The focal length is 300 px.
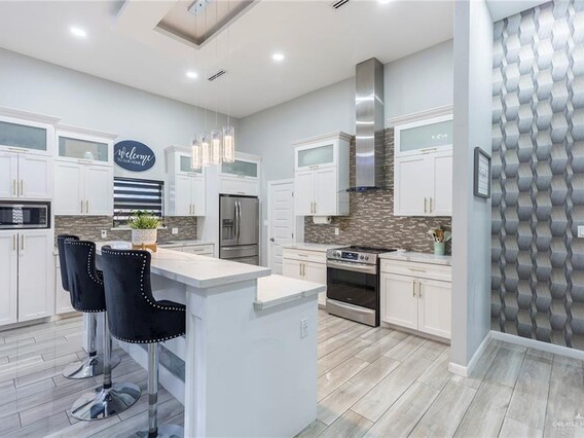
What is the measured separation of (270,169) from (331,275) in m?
2.89

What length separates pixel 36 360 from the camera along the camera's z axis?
9.56ft

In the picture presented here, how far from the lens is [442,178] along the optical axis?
3.69 metres

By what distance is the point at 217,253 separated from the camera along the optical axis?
5778 mm

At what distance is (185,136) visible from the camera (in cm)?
594

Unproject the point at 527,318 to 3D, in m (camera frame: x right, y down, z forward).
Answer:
(2.52, 1.06, 3.34)

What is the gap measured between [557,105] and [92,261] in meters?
4.54

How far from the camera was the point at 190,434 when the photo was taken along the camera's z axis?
1626 mm

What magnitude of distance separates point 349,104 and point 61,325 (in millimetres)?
5224

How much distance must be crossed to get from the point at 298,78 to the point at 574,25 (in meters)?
3.33

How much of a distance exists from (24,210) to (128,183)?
5.20 feet

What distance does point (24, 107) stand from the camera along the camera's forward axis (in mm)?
4145

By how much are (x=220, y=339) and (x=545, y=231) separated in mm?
3466

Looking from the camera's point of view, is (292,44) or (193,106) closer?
(292,44)

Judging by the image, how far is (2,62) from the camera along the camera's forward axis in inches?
156

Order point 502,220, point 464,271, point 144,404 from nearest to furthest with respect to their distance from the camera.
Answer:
1. point 144,404
2. point 464,271
3. point 502,220

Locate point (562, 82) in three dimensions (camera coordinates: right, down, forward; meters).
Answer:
(2.73, -1.38, 3.16)

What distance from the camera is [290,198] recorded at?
5.95m

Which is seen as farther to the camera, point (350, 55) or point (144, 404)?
point (350, 55)

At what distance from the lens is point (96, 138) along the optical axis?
445 cm

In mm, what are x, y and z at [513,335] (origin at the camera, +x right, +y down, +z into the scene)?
(2429, 1280, 3425)

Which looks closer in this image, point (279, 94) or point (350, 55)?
point (350, 55)

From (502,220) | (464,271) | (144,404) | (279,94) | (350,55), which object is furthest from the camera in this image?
(279,94)
